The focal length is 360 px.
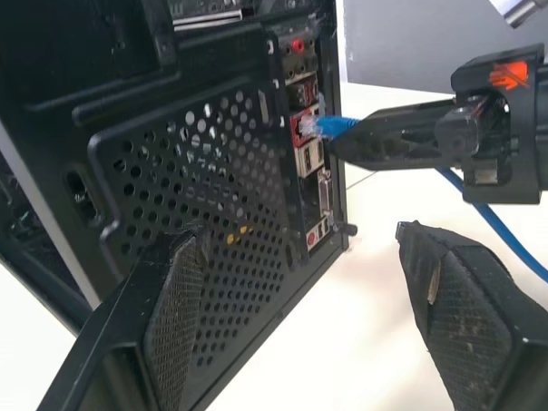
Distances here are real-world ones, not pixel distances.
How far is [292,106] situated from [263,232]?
0.253 ft

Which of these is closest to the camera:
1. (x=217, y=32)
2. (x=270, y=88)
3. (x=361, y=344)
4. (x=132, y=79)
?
(x=132, y=79)

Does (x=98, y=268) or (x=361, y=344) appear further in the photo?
(x=361, y=344)

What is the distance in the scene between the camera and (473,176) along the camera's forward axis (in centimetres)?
15.1

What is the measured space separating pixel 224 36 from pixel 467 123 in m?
0.110

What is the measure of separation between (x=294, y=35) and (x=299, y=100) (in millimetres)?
36

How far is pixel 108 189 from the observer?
133 mm

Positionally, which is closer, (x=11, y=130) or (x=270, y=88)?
(x=11, y=130)

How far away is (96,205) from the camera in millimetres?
132

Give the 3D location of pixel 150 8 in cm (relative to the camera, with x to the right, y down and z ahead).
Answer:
(-4.6, -7.3, 13.1)

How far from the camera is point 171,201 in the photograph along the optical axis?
0.158m

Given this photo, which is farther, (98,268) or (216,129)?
(216,129)

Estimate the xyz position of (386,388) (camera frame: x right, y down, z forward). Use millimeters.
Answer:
(62, 103, 199)

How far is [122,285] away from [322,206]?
0.207m

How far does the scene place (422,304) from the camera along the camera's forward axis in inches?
3.47

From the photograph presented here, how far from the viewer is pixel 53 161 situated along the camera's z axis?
11.7cm

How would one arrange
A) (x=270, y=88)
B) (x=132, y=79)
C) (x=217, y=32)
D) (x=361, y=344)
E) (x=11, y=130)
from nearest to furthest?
(x=11, y=130)
(x=132, y=79)
(x=217, y=32)
(x=270, y=88)
(x=361, y=344)

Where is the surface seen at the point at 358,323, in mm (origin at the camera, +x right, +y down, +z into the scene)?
(57, 80, 242)

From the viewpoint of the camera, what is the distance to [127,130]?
134mm

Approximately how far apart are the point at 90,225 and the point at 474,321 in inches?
4.92

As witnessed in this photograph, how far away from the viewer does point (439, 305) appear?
0.258 ft

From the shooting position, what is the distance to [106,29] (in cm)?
12.2

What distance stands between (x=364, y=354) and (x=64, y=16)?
22.3 centimetres
